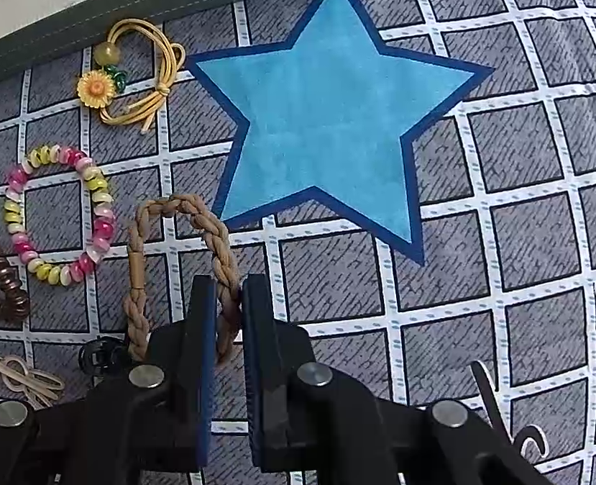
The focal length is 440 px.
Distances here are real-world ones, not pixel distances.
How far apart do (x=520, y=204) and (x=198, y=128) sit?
0.141 meters

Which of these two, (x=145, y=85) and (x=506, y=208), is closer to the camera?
(x=506, y=208)

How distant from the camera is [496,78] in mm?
169

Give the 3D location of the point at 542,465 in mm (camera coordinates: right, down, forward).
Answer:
(108, 98, 152)

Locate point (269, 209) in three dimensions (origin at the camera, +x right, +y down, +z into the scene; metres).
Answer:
(-0.011, -0.013, 0.178)

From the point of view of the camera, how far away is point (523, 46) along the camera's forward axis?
166 mm

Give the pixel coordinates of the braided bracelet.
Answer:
[176, 263]

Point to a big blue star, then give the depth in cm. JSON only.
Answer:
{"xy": [331, 119], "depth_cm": 17.7}

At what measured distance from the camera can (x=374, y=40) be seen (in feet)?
0.582

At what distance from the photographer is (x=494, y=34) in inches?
6.67

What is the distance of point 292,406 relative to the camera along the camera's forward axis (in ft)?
0.252

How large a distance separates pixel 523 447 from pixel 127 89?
0.243 meters

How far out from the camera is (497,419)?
158mm

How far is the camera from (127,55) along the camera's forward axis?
0.640ft

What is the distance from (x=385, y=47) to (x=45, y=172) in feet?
0.575

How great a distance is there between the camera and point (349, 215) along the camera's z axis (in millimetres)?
173

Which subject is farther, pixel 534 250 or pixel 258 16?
pixel 258 16

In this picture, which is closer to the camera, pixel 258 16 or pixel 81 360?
pixel 81 360
